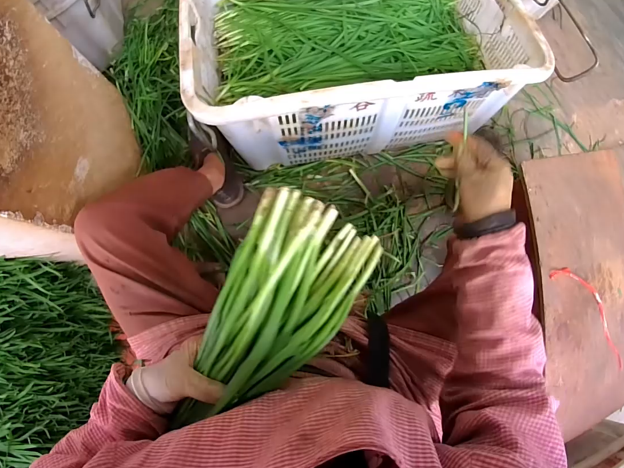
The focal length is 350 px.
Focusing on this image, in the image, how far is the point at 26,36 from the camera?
13.60 inches

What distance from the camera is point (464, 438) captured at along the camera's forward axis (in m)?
0.272

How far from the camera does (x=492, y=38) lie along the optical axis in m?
0.644

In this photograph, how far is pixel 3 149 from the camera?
0.999 ft

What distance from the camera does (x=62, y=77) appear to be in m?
0.460

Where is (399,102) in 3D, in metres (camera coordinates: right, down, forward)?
(0.151, -0.218, 0.548)

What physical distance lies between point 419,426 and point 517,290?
168 mm

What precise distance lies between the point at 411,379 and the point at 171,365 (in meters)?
0.300

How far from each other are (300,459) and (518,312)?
0.818 feet

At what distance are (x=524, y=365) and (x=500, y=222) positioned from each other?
0.491 feet

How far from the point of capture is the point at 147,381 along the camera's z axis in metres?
0.285

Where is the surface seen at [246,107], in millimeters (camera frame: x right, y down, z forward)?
(-92, -180, 472)

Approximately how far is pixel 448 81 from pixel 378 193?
37.4 cm

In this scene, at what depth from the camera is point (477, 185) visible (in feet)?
1.081

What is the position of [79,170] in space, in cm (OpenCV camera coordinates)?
(-38.9, -10.0, 48.8)

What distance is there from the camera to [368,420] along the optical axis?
0.209 metres

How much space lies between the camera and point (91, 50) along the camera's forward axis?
0.710 metres
